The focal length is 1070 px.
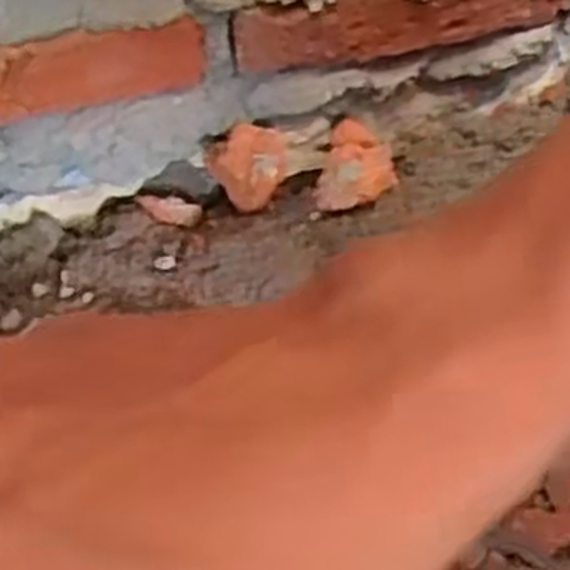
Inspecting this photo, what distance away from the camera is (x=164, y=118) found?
1.781 feet

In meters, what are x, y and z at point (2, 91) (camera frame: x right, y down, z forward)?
(-0.135, -0.092, 0.498)

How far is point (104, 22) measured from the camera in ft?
1.614

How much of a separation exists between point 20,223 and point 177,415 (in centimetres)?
41.6

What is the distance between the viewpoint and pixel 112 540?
0.163 meters

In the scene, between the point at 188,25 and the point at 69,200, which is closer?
the point at 188,25

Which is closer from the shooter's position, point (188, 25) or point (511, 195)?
point (511, 195)

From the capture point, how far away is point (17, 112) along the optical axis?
514mm

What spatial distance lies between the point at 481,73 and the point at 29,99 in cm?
25.5

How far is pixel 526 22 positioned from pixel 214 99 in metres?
0.178

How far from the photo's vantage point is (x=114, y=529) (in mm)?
164

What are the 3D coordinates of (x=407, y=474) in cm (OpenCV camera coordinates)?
(1.9, 2.9, 17.1)

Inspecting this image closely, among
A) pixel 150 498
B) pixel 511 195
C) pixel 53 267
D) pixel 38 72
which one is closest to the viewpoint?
pixel 150 498

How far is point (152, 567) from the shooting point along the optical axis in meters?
0.163

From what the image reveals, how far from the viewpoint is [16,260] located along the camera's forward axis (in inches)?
21.73

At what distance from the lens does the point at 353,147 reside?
0.588 metres

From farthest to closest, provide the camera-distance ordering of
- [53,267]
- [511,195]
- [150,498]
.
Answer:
[53,267] > [511,195] > [150,498]

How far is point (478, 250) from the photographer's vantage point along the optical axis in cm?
18.9

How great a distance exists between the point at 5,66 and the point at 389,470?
1.228 feet

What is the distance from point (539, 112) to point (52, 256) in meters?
0.285

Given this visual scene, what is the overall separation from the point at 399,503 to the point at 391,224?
1.341 feet

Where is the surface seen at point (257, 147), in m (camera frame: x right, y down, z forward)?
(-0.014, -0.073, 0.558)
